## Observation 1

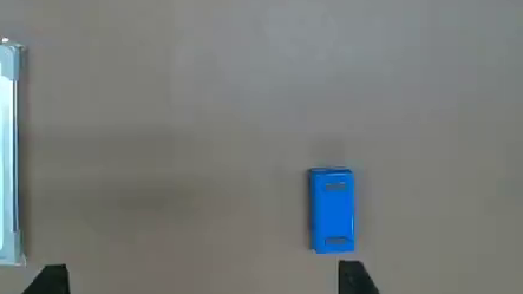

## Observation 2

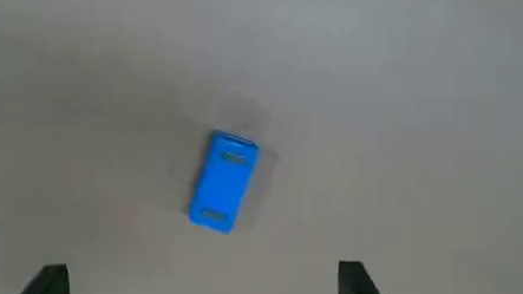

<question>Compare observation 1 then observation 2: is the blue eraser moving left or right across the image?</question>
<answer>left</answer>
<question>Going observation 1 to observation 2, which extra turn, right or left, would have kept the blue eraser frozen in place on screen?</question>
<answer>left</answer>
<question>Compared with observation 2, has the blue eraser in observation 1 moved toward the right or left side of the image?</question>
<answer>right</answer>
